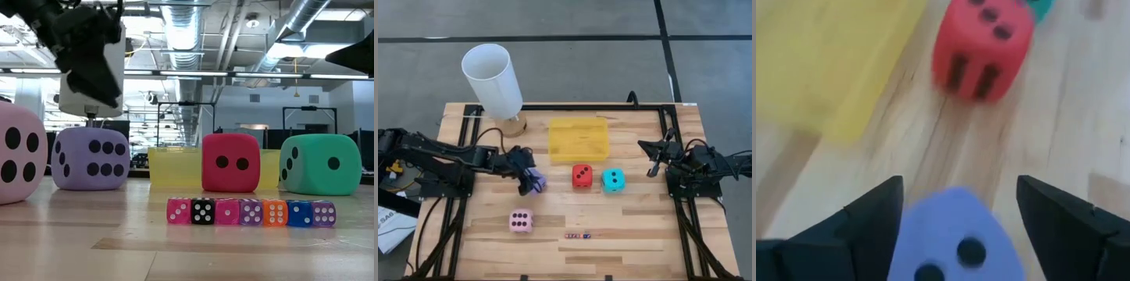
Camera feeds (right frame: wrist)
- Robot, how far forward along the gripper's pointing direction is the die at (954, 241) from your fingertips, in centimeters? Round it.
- ~2 cm
